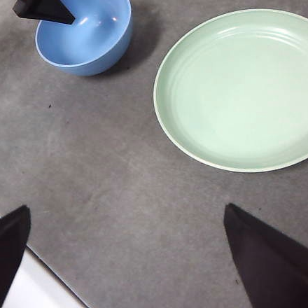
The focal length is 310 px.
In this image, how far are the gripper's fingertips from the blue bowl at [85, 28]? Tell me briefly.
The fingertips are 39.7 cm from the blue bowl at [85, 28].

